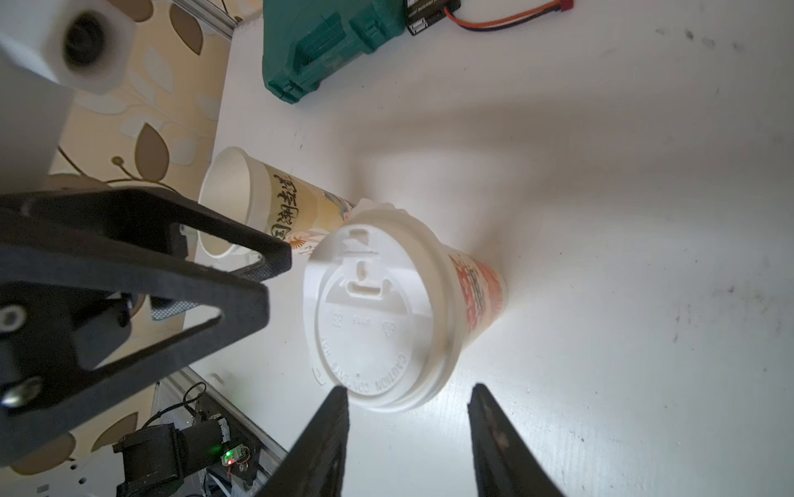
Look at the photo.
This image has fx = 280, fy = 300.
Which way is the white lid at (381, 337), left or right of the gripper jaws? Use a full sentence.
To bring the tool in line with the white lid at (381, 337), nudge it left.
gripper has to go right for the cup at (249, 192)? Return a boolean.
False
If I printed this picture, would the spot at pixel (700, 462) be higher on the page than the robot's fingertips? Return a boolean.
False.
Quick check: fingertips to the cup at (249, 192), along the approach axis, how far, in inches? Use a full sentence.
Depth-wise, along the approach, the cup at (249, 192) lies in front of the fingers by 5.9 in.
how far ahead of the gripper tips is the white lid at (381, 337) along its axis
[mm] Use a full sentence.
The fingertips would come level with the white lid at (381, 337) after a forward move of 38 mm.
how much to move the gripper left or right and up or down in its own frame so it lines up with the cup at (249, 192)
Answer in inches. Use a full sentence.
The alignment correction needed for the cup at (249, 192) in the gripper frame is 4.9 in left and 0.9 in up.
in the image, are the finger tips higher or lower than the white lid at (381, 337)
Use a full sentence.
The finger tips are lower in the image.
